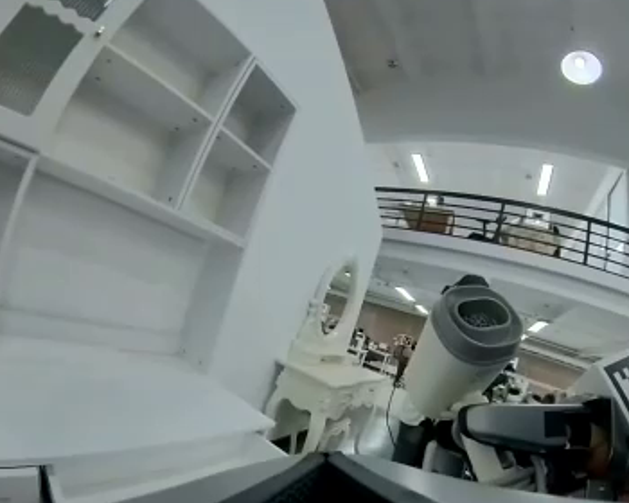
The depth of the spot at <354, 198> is 83.2 in.
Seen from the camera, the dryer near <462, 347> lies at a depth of 6.5 in.
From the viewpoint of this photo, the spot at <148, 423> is 18.6 in away.
